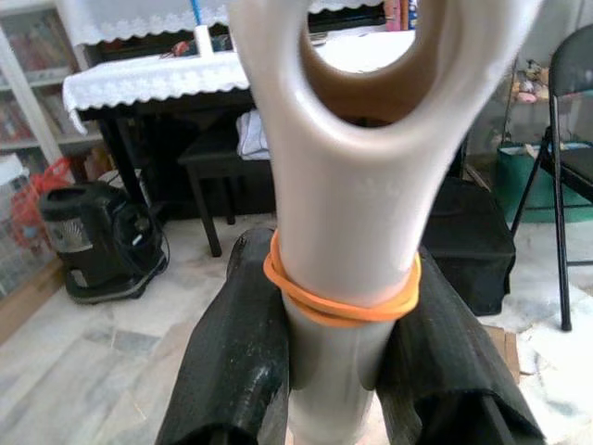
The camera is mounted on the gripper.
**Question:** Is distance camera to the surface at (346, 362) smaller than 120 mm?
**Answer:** Yes.

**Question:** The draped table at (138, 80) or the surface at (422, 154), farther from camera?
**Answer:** The draped table at (138, 80).

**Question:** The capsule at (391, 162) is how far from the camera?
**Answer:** This photo doesn't show any capsule.

